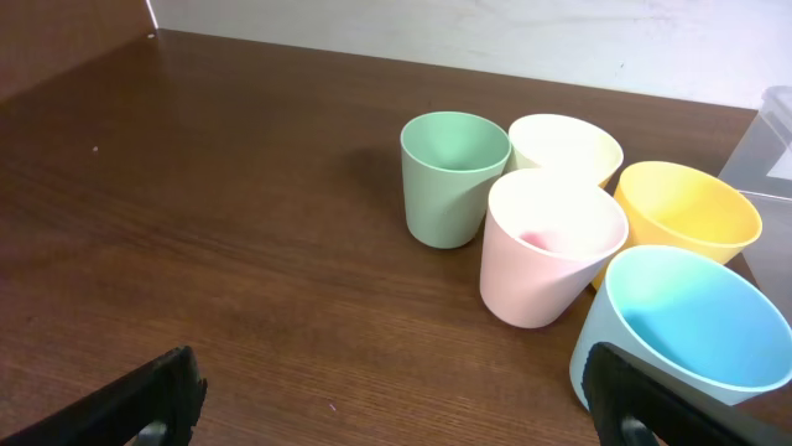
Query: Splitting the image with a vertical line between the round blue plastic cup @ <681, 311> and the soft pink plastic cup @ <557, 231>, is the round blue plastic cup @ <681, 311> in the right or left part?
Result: Right.
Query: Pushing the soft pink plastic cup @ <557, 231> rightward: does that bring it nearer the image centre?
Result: No.
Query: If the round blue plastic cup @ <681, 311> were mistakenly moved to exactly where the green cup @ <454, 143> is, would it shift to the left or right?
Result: Left.
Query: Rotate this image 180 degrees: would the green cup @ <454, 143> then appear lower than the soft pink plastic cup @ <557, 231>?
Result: Yes.
